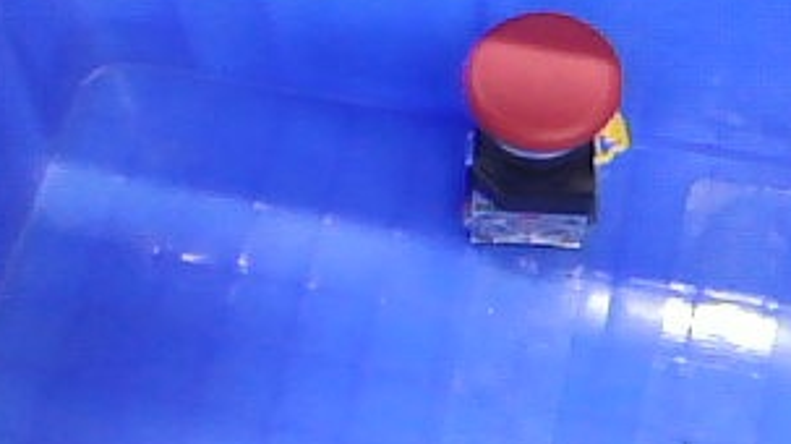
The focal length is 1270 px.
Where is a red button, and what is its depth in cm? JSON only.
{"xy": [544, 77], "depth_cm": 30.4}
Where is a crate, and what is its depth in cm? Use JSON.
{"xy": [1, 137], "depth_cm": 36.4}
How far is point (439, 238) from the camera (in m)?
0.371
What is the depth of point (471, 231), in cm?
36.6
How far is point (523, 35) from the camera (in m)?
0.309
